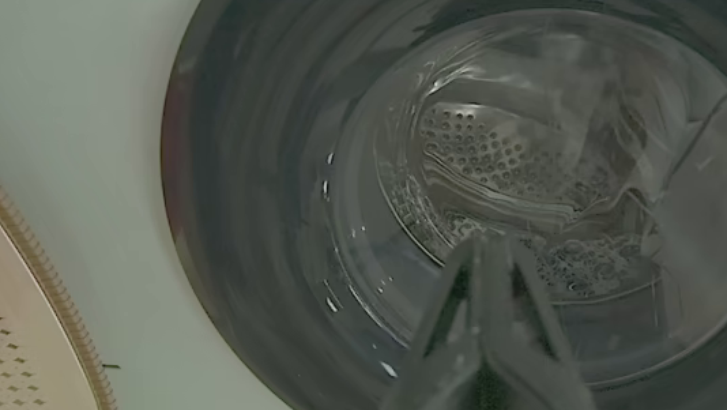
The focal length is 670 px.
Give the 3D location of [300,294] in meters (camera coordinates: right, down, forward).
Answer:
(-0.043, 0.065, 0.488)

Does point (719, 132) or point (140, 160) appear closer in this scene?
point (719, 132)

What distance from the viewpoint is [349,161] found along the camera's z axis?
458 mm

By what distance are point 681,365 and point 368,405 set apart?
24.2cm

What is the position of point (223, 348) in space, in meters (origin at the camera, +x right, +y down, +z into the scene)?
(-0.108, 0.113, 0.545)

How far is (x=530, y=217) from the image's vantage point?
1.576ft

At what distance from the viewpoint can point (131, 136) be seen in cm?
47.0

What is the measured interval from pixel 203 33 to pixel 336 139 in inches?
3.99

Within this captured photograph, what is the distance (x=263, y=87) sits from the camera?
0.418 metres

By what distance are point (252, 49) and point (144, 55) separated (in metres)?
0.078

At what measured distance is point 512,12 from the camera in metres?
0.387

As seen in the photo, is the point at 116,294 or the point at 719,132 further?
the point at 116,294

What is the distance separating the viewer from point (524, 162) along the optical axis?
462 mm

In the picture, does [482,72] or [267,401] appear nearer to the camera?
[482,72]

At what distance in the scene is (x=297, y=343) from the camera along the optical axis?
500 mm

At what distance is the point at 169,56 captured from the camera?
439 mm

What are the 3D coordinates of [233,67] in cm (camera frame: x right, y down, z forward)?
(-7.4, -8.0, 41.2)

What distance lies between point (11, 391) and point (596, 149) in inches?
17.91

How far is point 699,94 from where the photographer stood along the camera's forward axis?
37.8 centimetres

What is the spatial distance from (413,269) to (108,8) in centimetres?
26.6
